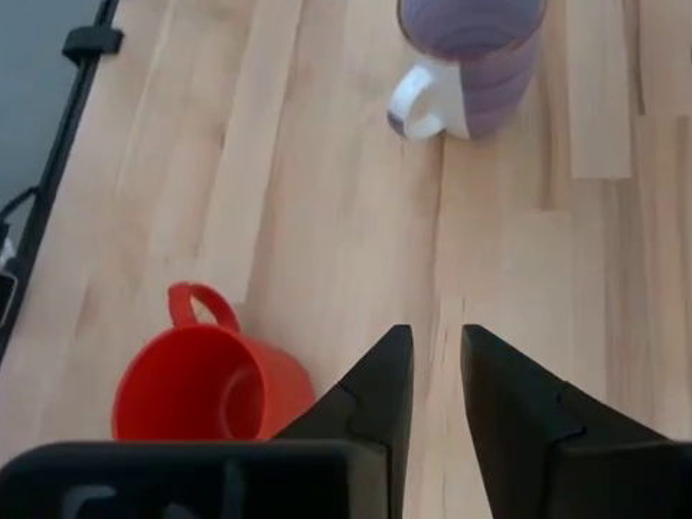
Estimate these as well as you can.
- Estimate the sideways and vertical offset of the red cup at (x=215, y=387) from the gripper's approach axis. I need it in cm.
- Shift 13.3 centimetres left and 13.2 centimetres down.
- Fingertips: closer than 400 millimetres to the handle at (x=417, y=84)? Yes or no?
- yes
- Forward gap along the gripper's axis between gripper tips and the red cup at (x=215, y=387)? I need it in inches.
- Around 6.6 inches to go.
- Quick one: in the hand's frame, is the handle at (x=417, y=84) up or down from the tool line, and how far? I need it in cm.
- Shift 5.7 centimetres up.
